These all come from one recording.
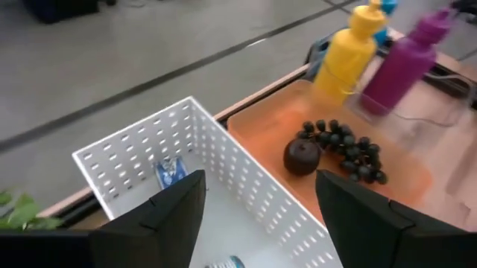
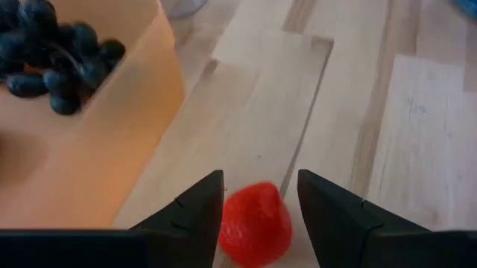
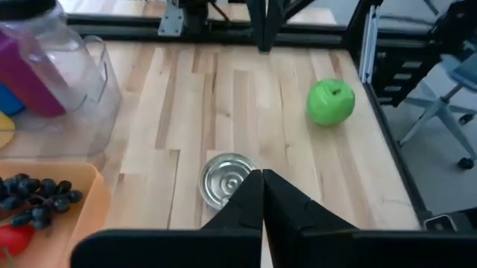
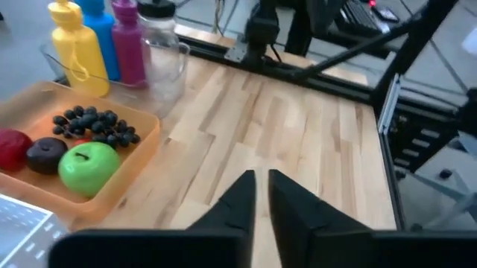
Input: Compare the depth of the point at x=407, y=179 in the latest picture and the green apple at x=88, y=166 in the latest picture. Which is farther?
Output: point at x=407, y=179 in the latest picture
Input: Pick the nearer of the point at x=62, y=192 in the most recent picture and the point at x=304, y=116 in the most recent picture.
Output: point at x=62, y=192 in the most recent picture
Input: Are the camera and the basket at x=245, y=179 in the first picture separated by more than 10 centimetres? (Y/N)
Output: Y
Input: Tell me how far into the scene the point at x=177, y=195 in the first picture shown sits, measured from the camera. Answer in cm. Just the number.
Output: 7.7
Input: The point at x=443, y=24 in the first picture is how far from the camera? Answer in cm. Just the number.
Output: 36.4
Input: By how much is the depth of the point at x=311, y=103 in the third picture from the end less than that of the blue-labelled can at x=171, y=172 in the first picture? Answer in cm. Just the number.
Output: 10.7
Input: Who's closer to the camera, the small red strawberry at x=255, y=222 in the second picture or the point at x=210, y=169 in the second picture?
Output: small red strawberry at x=255, y=222 in the second picture
